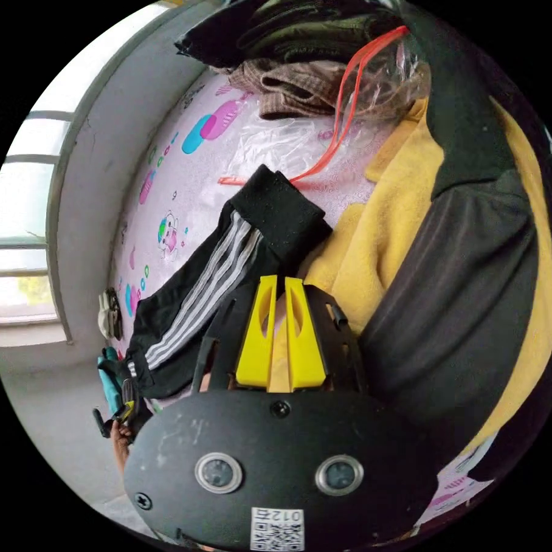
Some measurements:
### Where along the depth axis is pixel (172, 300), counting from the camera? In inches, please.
16.3 inches

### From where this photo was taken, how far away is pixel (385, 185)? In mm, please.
152 millimeters

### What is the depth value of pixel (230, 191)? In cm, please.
32.6 centimeters

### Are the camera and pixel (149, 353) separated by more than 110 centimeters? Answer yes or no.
no

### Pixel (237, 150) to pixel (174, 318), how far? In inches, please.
17.7 inches

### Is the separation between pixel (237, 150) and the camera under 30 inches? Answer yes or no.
yes

